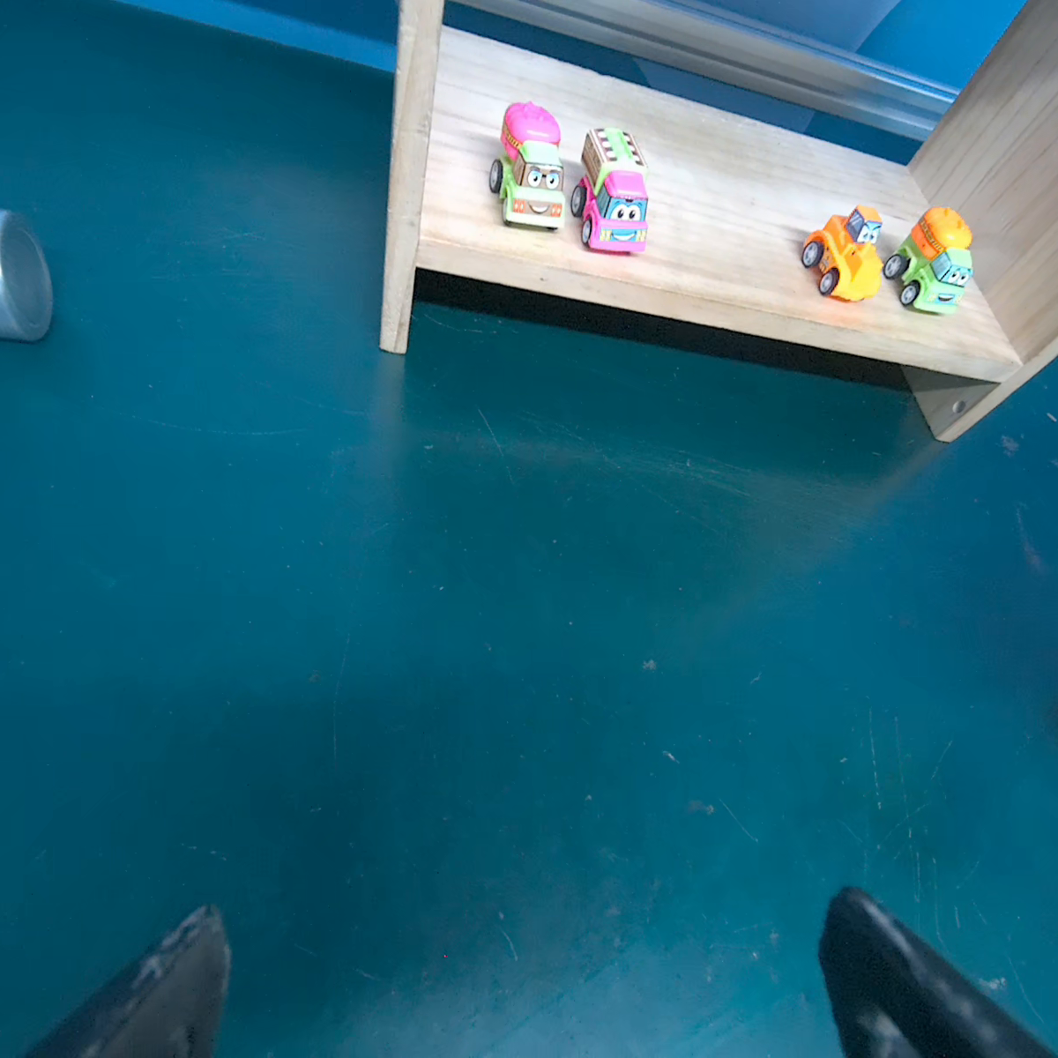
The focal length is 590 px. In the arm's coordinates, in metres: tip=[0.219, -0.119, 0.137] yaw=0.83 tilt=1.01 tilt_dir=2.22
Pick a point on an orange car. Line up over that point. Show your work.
Orange car: at (841, 251)
Spot straight below the gripper: (415, 941)
Error right in the picture ≈ 0.201 m
Error up in the picture ≈ 0.306 m
Picture right, in the arm's axes = (cos(yaw), sin(yaw)) = (cos(0.83), sin(0.83)) = (0.675, 0.738)
Picture up, in the arm's axes = (-sin(yaw), cos(yaw)) = (-0.738, 0.675)
Move = error right × picture right + error up × picture up = 0.201 × (0.675, 0.738) + 0.306 × (-0.738, 0.675) = (-0.090, 0.355) m
New position = tip + move = (0.219, -0.119) + (-0.090, 0.355) = (0.129, 0.236) m
Distance to move = √((-0.090)² + 0.355²) = 0.366 m
Lined up to begin with (within 0.02 m)? 0.366 ≥ 0.02, so no
